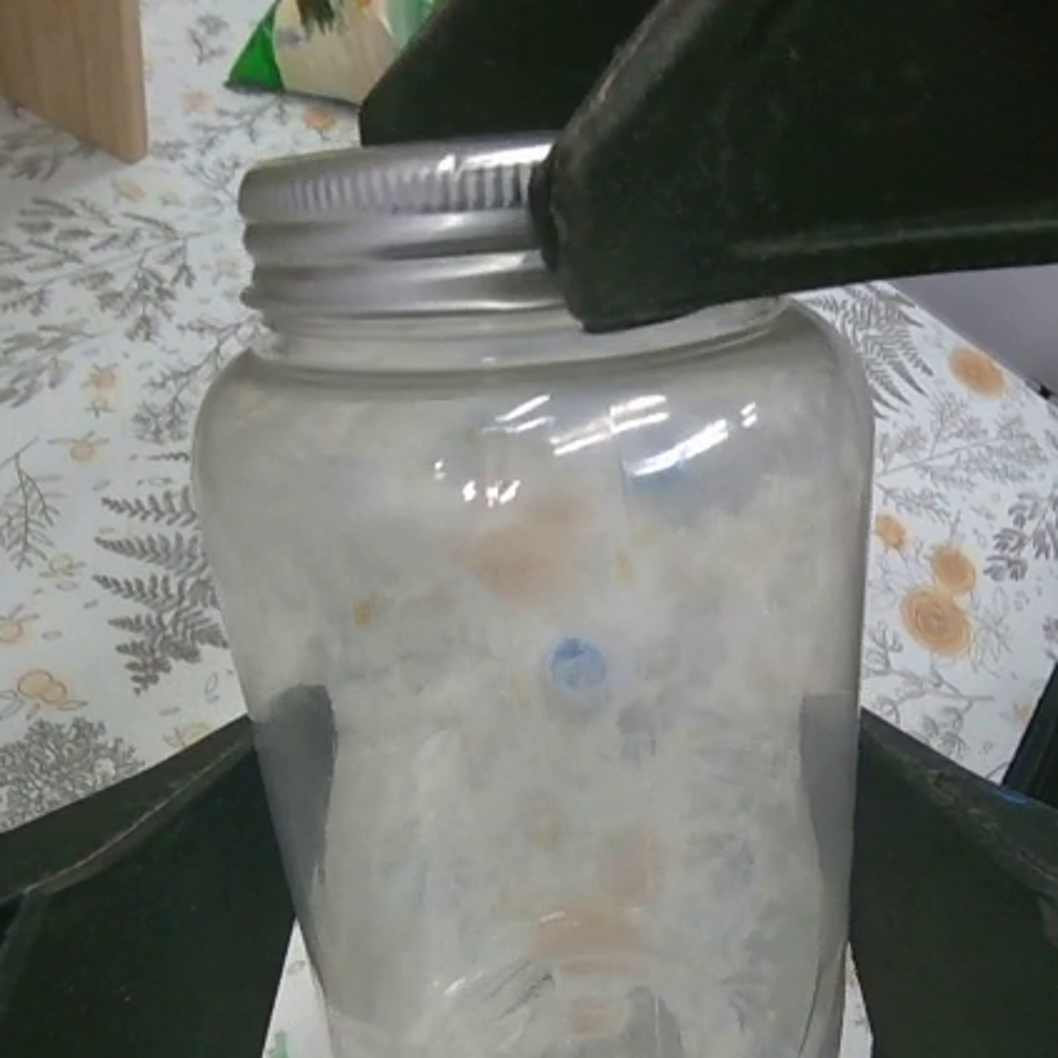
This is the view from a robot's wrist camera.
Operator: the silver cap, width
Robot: Edge to edge, the silver cap spans 12 mm.
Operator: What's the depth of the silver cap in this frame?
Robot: The camera's distance to the silver cap comes out to 73 mm.
